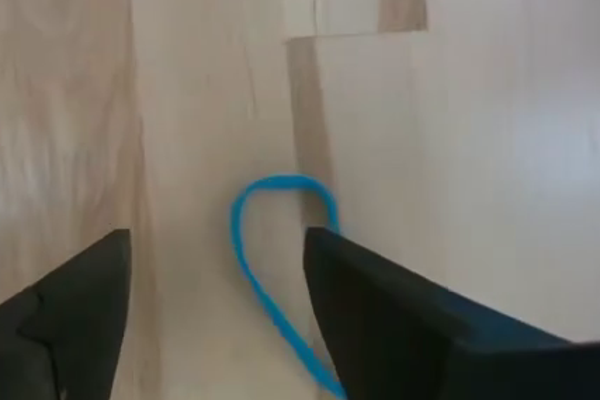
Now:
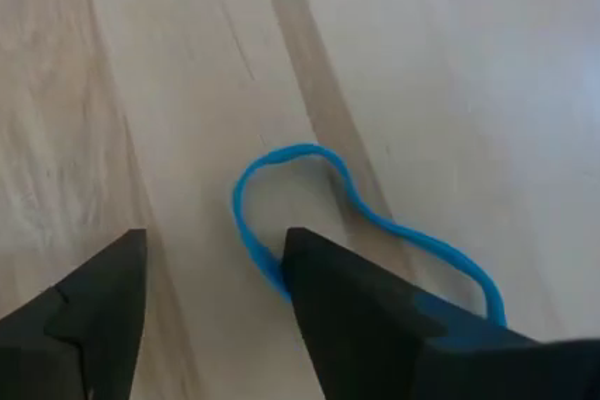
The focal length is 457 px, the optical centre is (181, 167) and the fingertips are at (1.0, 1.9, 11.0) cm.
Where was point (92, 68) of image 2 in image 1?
[119, 74]
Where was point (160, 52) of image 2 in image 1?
[182, 72]
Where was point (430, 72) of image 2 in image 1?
[404, 136]
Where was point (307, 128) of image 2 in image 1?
[293, 162]
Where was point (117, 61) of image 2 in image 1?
[143, 71]
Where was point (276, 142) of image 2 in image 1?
[267, 169]
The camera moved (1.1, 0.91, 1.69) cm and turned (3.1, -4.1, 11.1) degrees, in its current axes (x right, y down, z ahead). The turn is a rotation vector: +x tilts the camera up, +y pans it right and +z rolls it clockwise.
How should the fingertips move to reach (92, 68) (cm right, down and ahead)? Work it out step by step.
Same point in image 1: (119, 74)
Lens distortion: small
Corrected for the turn = (119, 74) rotated by (-3.1, 4.1, -11.1) degrees = (138, 110)
Parallax in x = 138 - 92 = 46 px
Pixels from centre = 138 - 181 = -43 px
Depth = (focal length * move right - pixels from centre * move ahead) / parallax = (457 * 1.1 - (-43) * 1.69) / 46 = (502.7 - (-72.67)) / 46 = 575.37 / 46 = 12.5 cm
Right of the camera = (x - centre x) * depth / focal length = (92 - 181) * 12.5 / 457 = -2.4 cm
Down from the camera = (y - centre y) * depth / focal length = (68 - 167) * 12.5 / 457 = -2.7 cm
Offset = (right, down, depth) - fingertips = (-2.4, -2.7, 12.5) - (1.0, 1.9, 11.0) = (-3.4, -4.6, 1.5) cm
Would closing now pinch that exact spot? no
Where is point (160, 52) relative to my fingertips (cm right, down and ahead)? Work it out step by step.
Same point in image 1: (182, 72)
Lens distortion: small
Corrected for the turn = (182, 72) rotated by (-3.1, 4.1, -11.1) degrees = (199, 96)
Parallax in y = 96 - 52 = 44 px
Pixels from centre = 96 - 167 = -71 px
Depth = (focal length * move down - pixels from centre * move ahead) / parallax = (457 * 0.91 - (-71) * 1.69) / 44 = (415.87 - (-119.99)) / 44 = 535.86 / 44 = 12.2 cm
Right of the camera = (x - centre x) * depth / focal length = (160 - 181) * 12.2 / 457 = -0.6 cm
Down from the camera = (y - centre y) * depth / focal length = (52 - 167) * 12.2 / 457 = -3.1 cm
Offset = (right, down, depth) - fingertips = (-0.6, -3.1, 12.2) - (1.0, 1.9, 11.0) = (-1.6, -5.0, 1.2) cm
Would closing now pinch that exact spot? no
